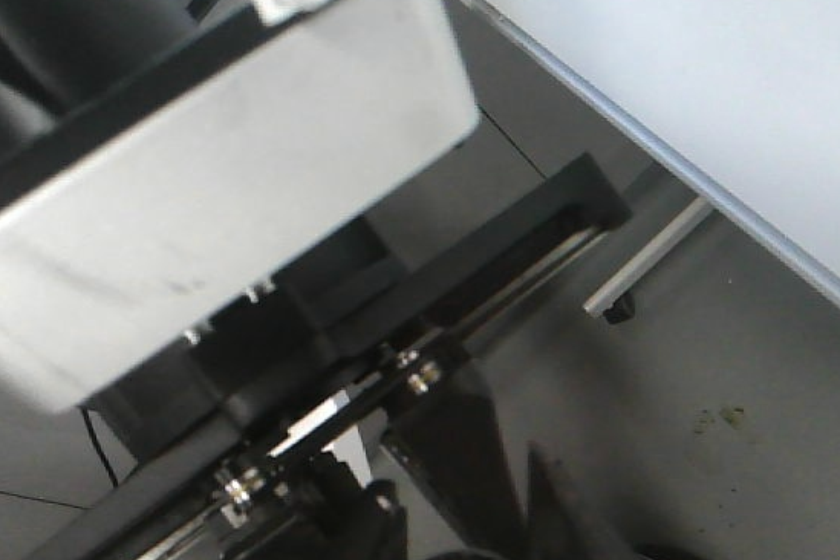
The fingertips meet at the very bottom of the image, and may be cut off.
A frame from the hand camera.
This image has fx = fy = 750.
Q: By how much, and which way, is the whiteboard at x=793, y=98 off to the side of the gripper in m? Round it. Digits only. Use signs: + is right.
A: 0.17
Q: If the end effector travels 0.7 metres straight along where it's pointed, does it stop short of the whiteboard at x=793, y=98?
A: Nope.
Q: In the wrist-mounted camera's picture, how far above or below the tool's aim does the whiteboard at x=793, y=98 appear in m? Round it. Digits only. Use signs: + is down.
A: -0.04
